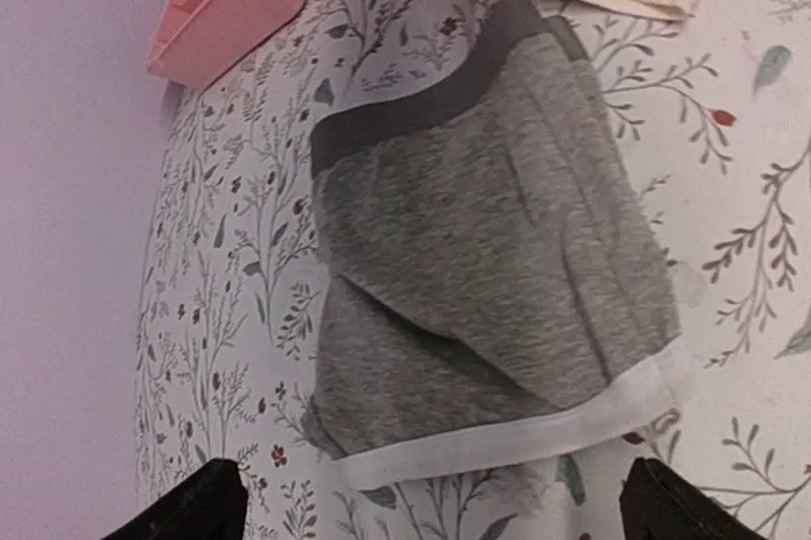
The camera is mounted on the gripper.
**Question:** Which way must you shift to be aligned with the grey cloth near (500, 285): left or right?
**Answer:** right

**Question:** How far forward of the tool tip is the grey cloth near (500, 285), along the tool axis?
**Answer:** 10.6 cm

